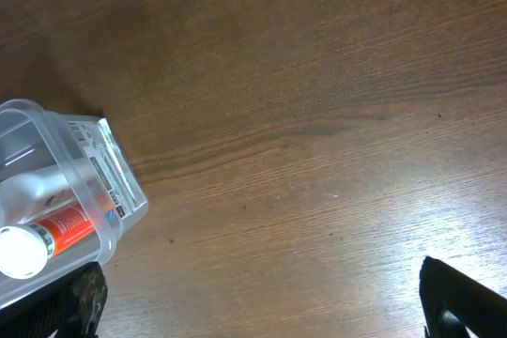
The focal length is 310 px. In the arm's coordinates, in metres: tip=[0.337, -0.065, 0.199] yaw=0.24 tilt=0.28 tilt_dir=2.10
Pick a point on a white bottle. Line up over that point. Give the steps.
White bottle: pixel (33, 192)
Spot straight below the gripper: (269, 169)
Offset right in the image ~ -0.169 m
Offset up in the image ~ -0.003 m
Image right, in the arm's axes = (cos(yaw), sin(yaw)) = (cos(0.24), sin(0.24)) = (0.971, 0.238)
Image up, in the arm's axes = (-sin(yaw), cos(yaw)) = (-0.238, 0.971)
Move = offset right * image right + offset up * image up = -0.169 * (0.971, 0.238) + (-0.003) * (-0.238, 0.971) = (-0.163, -0.043) m
Target = tip + move = (0.337, -0.065) + (-0.163, -0.043) = (0.174, -0.108) m
Distance to move = sqrt((-0.163)**2 + (-0.043)**2) = 0.169 m
Already lined up (within 0.02 m)? 0.169 >= 0.02, so no
